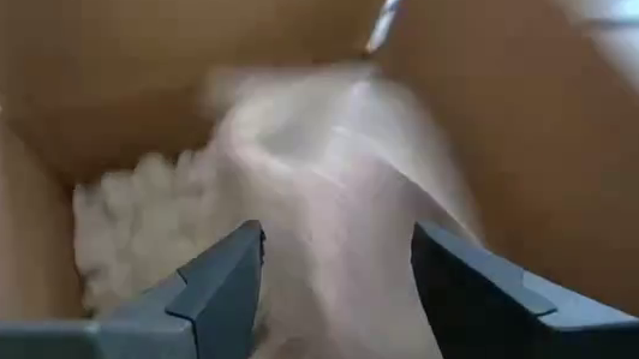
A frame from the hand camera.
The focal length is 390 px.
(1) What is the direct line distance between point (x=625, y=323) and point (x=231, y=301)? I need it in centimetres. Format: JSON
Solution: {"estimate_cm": 6.1}
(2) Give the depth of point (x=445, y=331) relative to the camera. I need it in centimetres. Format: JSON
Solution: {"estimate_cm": 8.8}
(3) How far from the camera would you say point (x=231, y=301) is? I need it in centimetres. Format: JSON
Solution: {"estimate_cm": 7.5}
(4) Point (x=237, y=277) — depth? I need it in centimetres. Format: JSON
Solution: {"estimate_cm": 7.9}
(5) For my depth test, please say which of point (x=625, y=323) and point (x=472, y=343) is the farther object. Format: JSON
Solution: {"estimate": "point (x=472, y=343)"}
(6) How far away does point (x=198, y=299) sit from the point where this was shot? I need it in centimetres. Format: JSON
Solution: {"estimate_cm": 6.3}
